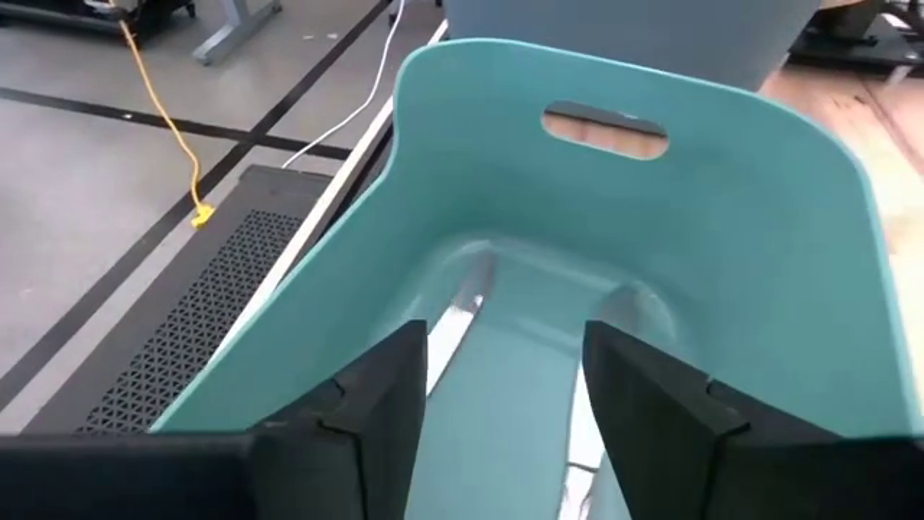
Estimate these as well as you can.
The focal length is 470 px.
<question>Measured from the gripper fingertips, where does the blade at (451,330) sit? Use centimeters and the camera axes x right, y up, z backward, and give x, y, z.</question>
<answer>(-1.8, -1.5, -13.6)</answer>
